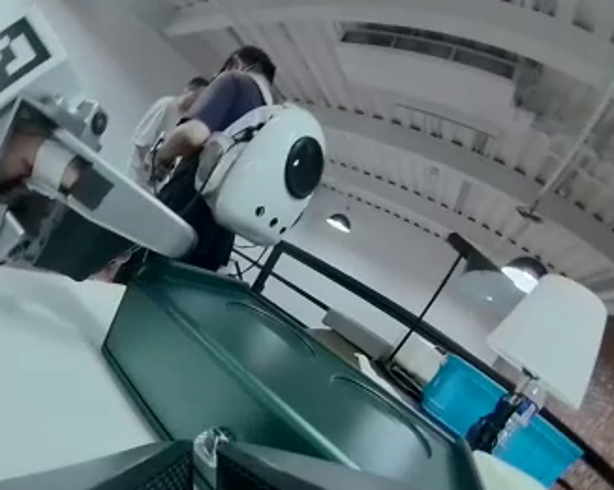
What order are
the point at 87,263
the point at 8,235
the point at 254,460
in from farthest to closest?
1. the point at 87,263
2. the point at 8,235
3. the point at 254,460

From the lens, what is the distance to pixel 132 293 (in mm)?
158

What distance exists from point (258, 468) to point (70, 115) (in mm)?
207

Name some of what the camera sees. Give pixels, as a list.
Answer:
- green box (256, 367)

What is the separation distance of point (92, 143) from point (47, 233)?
7.2cm

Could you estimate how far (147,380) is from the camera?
136mm

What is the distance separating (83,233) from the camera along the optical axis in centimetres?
14.7

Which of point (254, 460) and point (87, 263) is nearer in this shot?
point (254, 460)

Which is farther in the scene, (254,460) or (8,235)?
(8,235)

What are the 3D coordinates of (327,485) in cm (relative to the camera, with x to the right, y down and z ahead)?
(1.1, 6.3, 6.2)

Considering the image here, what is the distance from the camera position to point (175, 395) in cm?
12.5

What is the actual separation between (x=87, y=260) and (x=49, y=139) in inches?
3.25

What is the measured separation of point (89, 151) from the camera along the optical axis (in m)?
0.12

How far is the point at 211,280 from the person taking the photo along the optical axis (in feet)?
0.71

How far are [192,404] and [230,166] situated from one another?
2.313 feet

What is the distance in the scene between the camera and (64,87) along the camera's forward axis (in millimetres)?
121

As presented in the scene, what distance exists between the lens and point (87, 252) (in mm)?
150

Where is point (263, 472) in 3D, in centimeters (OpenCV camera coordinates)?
(-0.8, 6.7, 6.8)
